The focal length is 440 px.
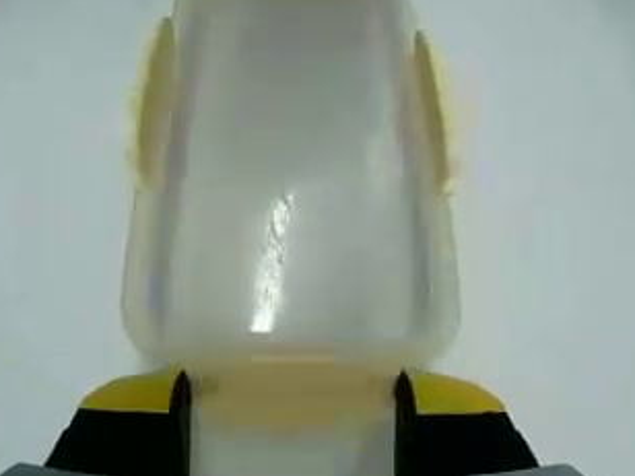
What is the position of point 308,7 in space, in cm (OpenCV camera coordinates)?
(-0.3, -10.6, 18.1)

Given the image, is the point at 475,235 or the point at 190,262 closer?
the point at 190,262

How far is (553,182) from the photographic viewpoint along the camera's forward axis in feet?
0.589

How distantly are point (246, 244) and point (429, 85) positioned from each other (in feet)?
0.338

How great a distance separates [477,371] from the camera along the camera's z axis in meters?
0.153

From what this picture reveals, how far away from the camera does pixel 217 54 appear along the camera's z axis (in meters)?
0.169

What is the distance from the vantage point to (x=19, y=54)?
171mm

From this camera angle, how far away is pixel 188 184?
0.494ft

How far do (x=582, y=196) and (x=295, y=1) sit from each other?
164 millimetres

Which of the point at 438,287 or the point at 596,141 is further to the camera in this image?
the point at 596,141

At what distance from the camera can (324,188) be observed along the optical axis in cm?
15.7

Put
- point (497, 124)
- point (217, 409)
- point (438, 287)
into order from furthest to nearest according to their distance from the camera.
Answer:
point (497, 124) → point (438, 287) → point (217, 409)

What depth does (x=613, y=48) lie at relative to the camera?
21.5cm

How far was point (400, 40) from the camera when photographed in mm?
183

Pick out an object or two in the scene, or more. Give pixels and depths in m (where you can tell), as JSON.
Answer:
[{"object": "white table", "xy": [617, 157], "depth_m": 0.189}, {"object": "clear plastic container", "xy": [287, 178]}]

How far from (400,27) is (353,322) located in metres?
0.136

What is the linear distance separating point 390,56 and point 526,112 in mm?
73

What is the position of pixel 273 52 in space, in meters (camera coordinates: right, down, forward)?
(-0.018, -0.078, 0.172)
